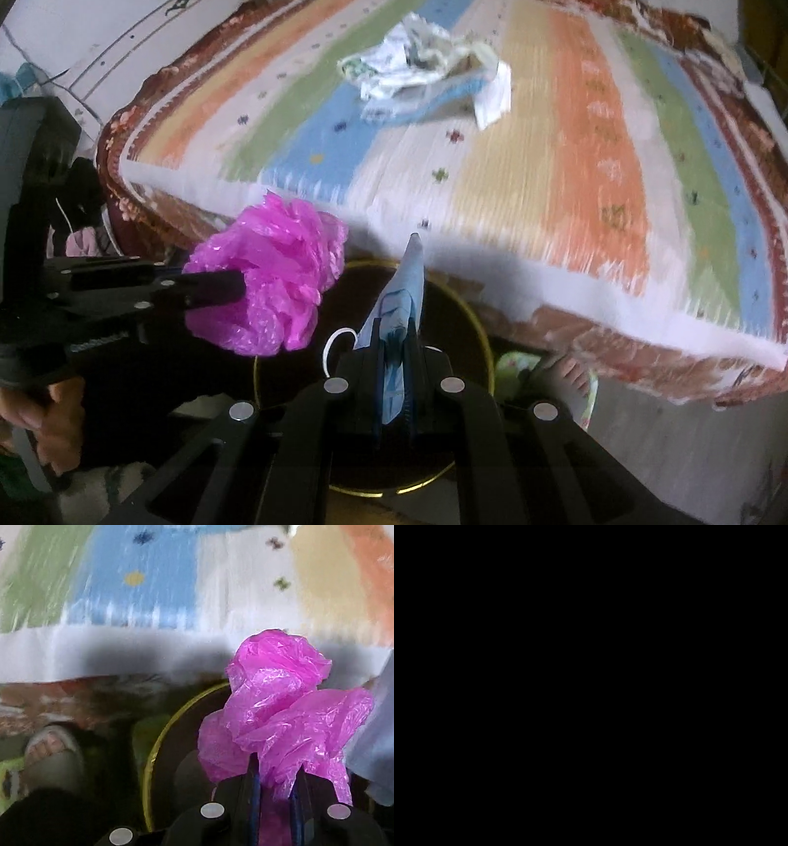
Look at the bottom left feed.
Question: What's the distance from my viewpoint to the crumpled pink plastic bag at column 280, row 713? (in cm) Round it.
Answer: 11 cm

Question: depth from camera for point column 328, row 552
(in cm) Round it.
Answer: 31 cm

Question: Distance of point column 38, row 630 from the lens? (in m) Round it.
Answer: 0.24 m

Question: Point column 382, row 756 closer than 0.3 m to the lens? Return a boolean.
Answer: True

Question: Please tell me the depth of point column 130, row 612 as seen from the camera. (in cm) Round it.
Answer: 25 cm

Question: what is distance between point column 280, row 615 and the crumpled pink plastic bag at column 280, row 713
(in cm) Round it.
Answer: 18 cm

